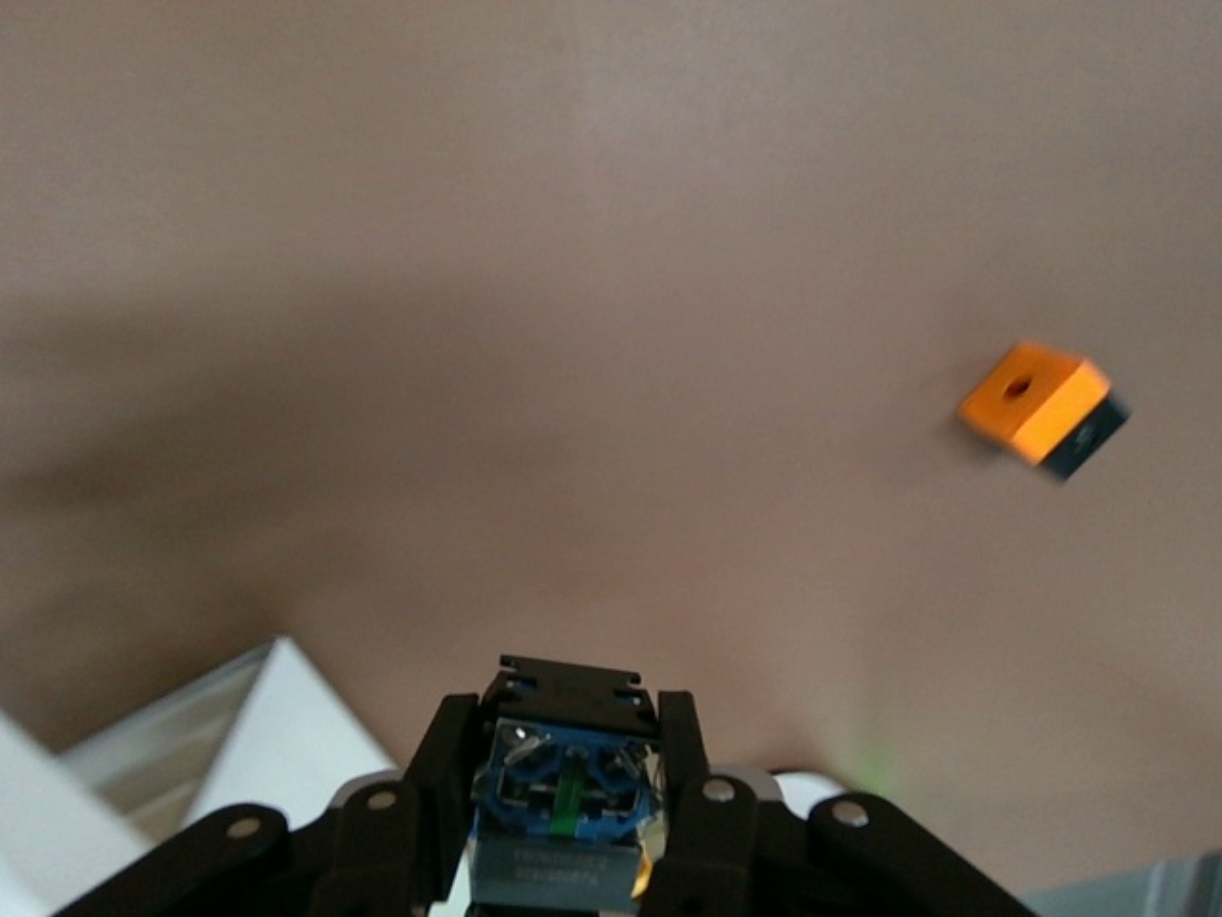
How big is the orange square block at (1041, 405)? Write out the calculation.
True span ≈ 9.8 cm
Edge pixels: (998, 362), (1091, 456)
Apparent span = √((1091 - 998)² + (456 - 362)²) = 132 px
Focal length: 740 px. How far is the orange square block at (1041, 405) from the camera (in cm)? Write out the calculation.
Depth = focal length · true span / apparent span = 740 · 9.8 / 132 = 54.9 cm
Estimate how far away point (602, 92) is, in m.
0.490
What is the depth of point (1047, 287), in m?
0.573
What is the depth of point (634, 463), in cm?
58.8
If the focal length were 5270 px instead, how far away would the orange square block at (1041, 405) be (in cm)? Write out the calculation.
Depth = focal length · true span / apparent span = 5270 · 9.8 / 132 = 391.3 cm
